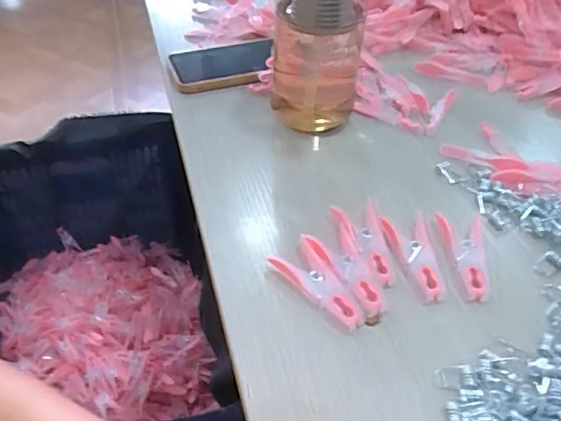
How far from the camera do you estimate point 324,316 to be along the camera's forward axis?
1.130 ft

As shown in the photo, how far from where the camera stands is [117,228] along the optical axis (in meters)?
1.203

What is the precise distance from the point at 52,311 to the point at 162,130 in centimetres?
42.4

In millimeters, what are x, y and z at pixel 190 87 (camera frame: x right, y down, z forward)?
(-97, -132, 546)

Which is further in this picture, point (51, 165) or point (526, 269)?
point (51, 165)

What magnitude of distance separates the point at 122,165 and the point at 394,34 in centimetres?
69.5

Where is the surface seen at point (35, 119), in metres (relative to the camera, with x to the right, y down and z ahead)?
(-0.835, -0.310, 1.712)

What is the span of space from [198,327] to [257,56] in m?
0.536

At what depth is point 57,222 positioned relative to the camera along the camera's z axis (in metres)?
1.147

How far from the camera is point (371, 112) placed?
20.32 inches

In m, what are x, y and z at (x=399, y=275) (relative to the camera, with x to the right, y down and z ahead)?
(0.085, 0.047, 0.367)

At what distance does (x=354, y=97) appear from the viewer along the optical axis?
1.689 feet

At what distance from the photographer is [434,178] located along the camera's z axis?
17.71 inches

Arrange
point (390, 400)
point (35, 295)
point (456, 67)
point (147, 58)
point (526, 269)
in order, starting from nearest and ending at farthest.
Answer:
1. point (390, 400)
2. point (526, 269)
3. point (456, 67)
4. point (35, 295)
5. point (147, 58)

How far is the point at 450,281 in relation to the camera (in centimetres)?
36.3

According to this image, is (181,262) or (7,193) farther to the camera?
(181,262)

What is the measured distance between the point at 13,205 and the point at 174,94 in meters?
0.704

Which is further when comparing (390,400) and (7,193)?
(7,193)

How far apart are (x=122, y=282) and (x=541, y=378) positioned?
2.784 feet

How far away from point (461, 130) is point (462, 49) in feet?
0.528

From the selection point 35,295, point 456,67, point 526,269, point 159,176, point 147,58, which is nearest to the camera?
point 526,269

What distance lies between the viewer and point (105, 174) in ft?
3.633

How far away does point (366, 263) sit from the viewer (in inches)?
14.54
